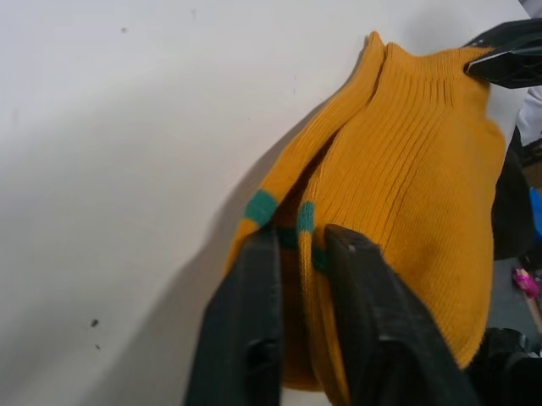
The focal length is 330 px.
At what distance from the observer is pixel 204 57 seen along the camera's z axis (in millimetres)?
136

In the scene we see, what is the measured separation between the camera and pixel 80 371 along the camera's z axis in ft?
0.26

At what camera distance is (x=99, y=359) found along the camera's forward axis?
81mm

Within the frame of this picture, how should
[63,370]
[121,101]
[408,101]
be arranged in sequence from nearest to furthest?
[63,370], [121,101], [408,101]

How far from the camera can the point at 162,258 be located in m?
0.10

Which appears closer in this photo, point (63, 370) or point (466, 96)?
point (63, 370)

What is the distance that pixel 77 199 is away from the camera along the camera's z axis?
0.302 ft

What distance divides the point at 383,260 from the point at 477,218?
81 millimetres

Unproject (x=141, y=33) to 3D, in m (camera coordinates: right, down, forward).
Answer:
(-0.050, -0.064, 0.124)

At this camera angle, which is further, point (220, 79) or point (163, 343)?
point (220, 79)

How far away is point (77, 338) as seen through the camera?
0.263 ft

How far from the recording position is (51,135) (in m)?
0.09

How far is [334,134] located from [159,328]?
0.09 m

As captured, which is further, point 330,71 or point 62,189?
point 330,71

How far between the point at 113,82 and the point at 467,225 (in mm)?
136

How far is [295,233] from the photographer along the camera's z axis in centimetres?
10.4

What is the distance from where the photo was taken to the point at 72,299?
0.271 ft

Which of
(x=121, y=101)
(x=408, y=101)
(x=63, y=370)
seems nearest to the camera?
(x=63, y=370)

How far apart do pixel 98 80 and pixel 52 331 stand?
7.7 cm

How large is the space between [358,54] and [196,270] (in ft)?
0.56

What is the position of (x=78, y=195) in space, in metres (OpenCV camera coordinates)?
(-0.055, -0.002, 0.092)

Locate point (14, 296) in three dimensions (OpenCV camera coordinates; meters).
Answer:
(-0.061, 0.022, 0.077)

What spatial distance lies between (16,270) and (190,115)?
0.07 meters
